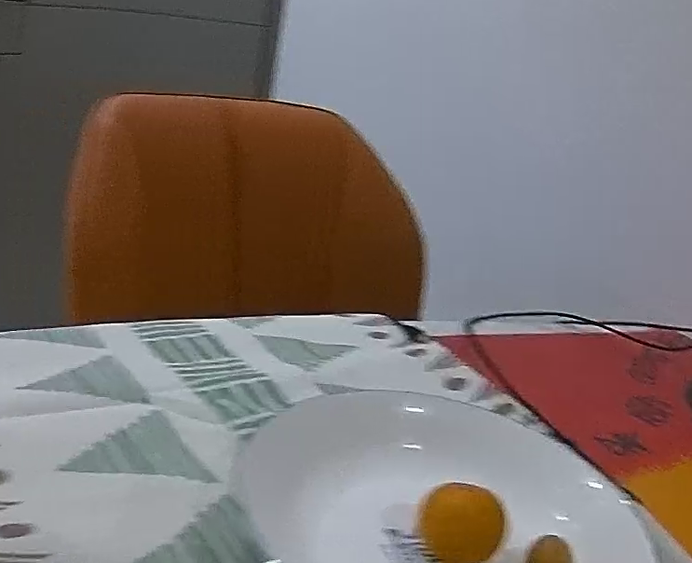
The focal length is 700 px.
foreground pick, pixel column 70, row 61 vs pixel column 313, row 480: Pixel column 313, row 480.
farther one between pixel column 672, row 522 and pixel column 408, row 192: Pixel column 408, row 192.
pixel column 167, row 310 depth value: 0.72m.
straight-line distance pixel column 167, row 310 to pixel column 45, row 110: 1.02m.
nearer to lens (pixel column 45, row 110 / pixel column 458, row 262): Pixel column 458, row 262.
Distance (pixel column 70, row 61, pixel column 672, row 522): 1.54m.
